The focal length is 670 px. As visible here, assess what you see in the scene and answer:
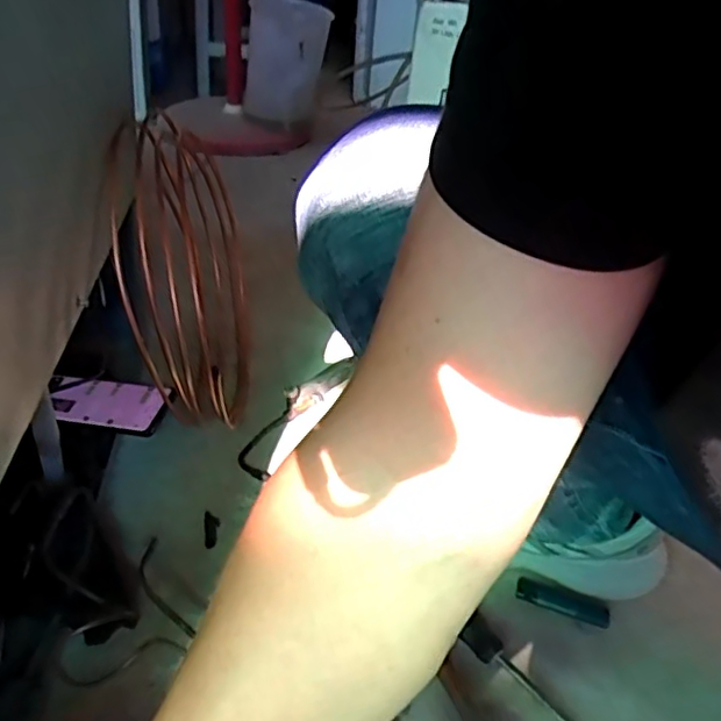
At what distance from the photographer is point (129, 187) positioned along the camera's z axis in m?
0.679

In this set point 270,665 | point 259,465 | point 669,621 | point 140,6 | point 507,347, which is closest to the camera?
point 507,347

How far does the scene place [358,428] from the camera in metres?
0.264

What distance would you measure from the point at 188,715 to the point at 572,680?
1.409 feet

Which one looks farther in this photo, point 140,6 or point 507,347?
point 140,6

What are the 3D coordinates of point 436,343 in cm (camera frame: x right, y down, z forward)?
(2.5, -0.5, 23.2)

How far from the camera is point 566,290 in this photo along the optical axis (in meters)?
0.222

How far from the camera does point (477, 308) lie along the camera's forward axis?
0.225 m

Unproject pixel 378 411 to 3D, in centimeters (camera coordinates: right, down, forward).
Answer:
(0.6, 2.0, 25.6)

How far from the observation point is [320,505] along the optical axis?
26.5cm

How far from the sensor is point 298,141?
1.697 meters

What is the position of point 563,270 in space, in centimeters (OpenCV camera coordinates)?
(6.2, -2.7, 22.1)

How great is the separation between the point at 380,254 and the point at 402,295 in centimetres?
10.8

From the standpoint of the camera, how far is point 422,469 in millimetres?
258

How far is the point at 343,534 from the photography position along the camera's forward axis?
26.3 cm

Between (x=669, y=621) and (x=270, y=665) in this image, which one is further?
(x=669, y=621)

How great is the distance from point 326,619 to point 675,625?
511 millimetres

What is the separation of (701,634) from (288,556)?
538 millimetres

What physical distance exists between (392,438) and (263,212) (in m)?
1.249

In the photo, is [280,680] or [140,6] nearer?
[280,680]

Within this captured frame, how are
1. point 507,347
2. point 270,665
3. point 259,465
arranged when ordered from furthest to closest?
point 259,465, point 270,665, point 507,347

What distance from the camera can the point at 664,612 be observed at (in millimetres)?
652

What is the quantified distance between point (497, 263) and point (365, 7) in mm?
2093
